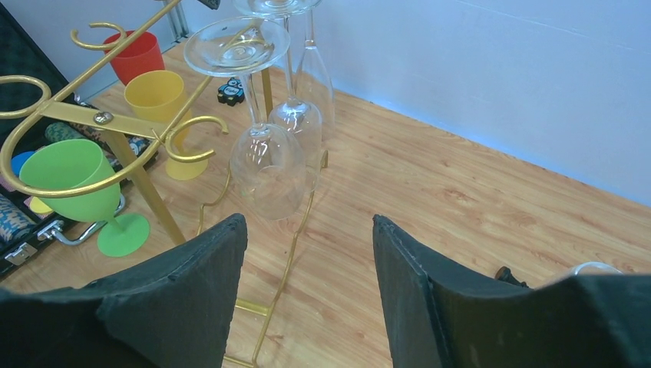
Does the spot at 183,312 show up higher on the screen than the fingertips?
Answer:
no
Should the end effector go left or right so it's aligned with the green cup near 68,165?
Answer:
left
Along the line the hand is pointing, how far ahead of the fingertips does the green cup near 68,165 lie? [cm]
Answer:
19.4 centimeters
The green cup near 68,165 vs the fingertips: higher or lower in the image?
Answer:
higher
